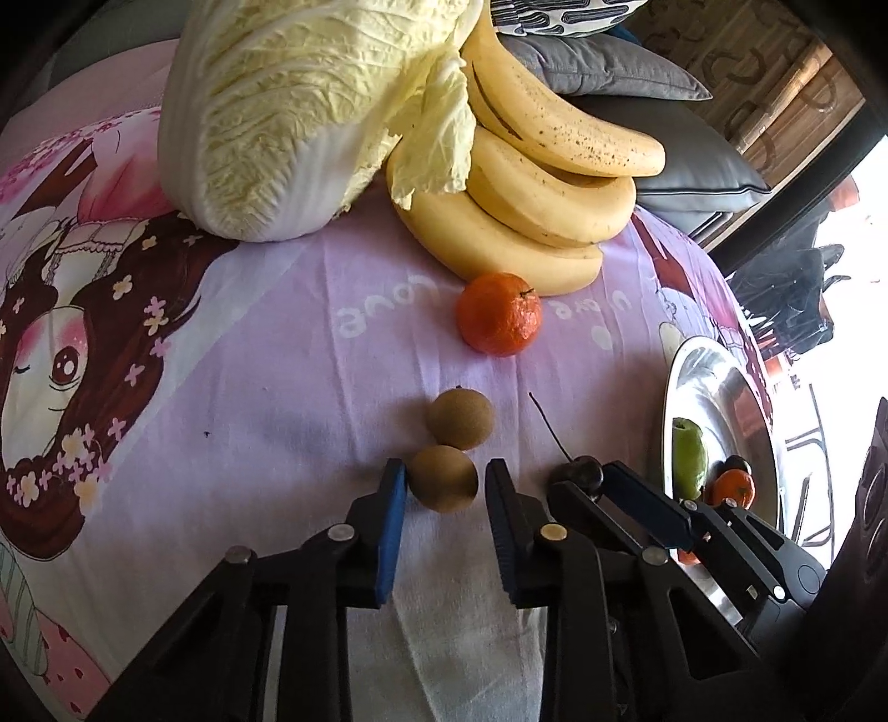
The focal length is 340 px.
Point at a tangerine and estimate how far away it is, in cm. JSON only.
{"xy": [498, 309], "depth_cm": 14.3}
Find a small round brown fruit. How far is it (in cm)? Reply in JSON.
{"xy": [442, 475], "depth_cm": 11.7}
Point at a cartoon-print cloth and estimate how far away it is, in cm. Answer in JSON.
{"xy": [198, 394], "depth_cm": 10.8}
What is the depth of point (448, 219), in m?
0.146
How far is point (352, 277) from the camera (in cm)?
14.9
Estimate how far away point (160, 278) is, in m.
0.116
